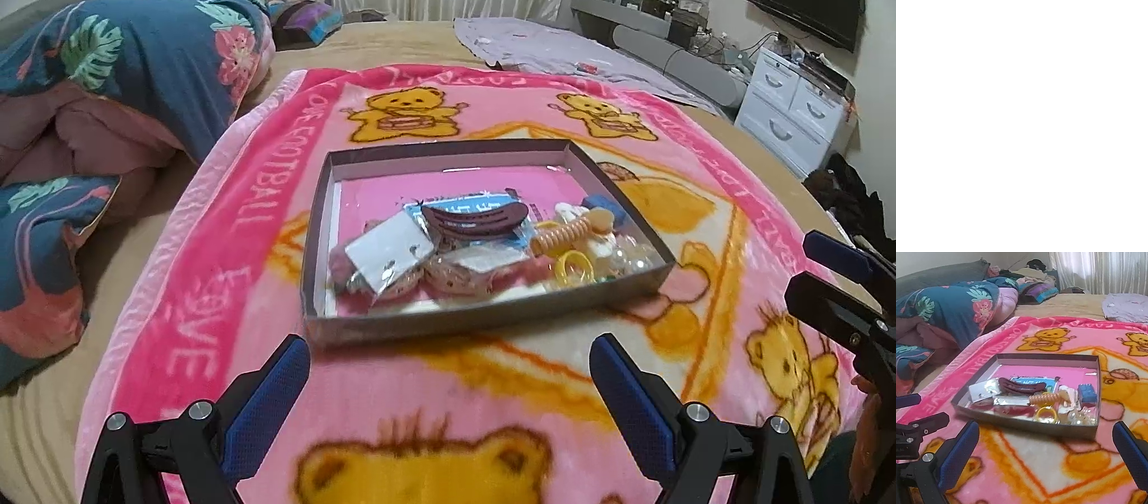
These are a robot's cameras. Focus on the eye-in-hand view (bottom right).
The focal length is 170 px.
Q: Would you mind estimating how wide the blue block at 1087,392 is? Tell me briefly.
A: Close to 3.5cm.
